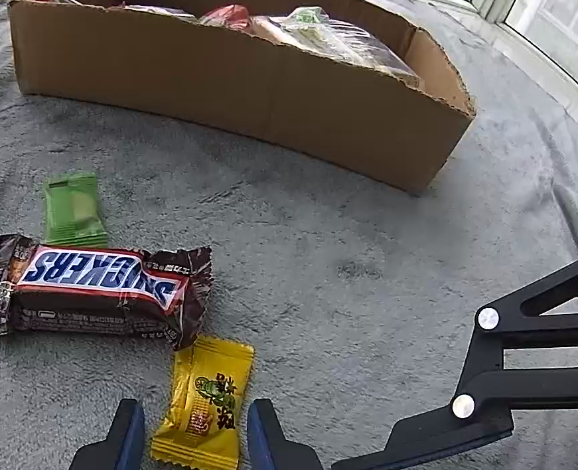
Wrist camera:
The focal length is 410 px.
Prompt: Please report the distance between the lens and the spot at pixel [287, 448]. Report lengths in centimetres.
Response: 8.5 cm

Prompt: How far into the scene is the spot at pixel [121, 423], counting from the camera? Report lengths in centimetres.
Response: 8.8 cm

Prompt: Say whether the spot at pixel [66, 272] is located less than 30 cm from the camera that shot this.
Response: yes

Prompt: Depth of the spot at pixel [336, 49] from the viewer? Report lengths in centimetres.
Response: 22.7 cm

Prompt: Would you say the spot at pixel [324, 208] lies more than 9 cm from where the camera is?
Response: yes

